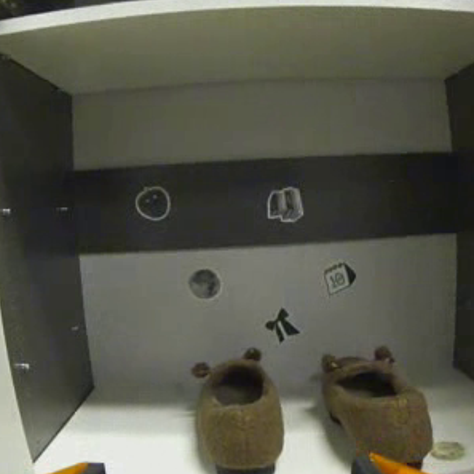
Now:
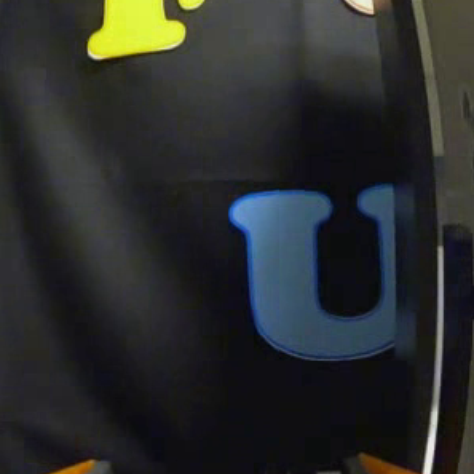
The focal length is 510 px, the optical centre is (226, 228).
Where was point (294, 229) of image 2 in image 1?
hidden
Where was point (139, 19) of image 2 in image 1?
out of view
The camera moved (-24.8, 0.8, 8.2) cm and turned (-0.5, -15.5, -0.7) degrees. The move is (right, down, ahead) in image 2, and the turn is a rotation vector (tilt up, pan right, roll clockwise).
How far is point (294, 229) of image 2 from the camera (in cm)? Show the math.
In image 1: hidden, so can't triangulate
Estimated depth ≈ 83.0 cm
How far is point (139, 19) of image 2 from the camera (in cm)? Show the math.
In image 1: out of view, so can't triangulate
Estimated depth ≈ 84.3 cm
